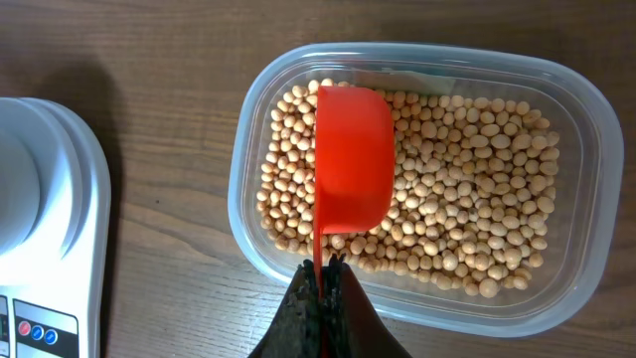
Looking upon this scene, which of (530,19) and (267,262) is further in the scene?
(530,19)

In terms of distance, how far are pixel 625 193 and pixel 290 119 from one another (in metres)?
0.194

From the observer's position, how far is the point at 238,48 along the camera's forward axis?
0.775 feet

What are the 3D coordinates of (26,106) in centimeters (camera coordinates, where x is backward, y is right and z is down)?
(-23.5, -21.2, -5.2)

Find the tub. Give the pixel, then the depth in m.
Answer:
(596, 130), 0.123 m

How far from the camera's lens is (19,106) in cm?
23.5

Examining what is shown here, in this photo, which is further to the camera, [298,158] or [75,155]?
[75,155]

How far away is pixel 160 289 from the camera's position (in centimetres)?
25.1

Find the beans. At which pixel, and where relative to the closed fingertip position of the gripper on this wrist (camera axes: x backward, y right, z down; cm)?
(467, 189), offset (-6.6, 7.6, -2.9)

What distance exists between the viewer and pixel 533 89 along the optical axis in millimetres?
136

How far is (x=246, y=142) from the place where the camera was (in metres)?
0.158

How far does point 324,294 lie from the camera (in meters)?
0.081

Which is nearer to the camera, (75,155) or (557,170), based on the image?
(557,170)

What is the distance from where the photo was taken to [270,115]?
16.3 cm

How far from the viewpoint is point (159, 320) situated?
251 mm

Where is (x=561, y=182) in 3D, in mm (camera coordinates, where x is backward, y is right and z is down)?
(-139, 108, 2)

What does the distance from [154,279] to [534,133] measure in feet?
0.885

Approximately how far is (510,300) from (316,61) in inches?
5.41

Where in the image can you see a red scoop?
(350, 160)

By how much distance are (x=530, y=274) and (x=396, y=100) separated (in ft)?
0.333
